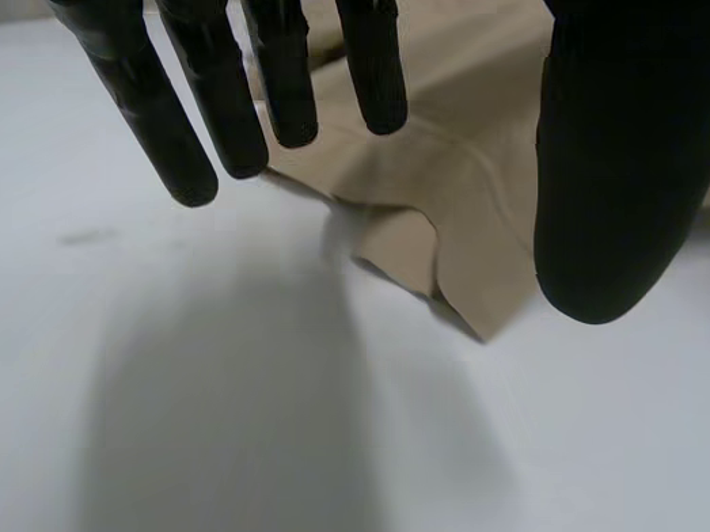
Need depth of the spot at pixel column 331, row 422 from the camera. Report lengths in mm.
162 mm or so.
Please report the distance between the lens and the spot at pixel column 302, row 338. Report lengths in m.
It's about 0.187 m away.
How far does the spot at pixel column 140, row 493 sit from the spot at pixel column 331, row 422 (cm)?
Best guess: 5.6 cm.
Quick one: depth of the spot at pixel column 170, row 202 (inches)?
It's 10.6 in away.
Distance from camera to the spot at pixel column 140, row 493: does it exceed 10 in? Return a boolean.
False
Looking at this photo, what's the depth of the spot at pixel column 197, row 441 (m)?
Somewhere near 0.161 m.
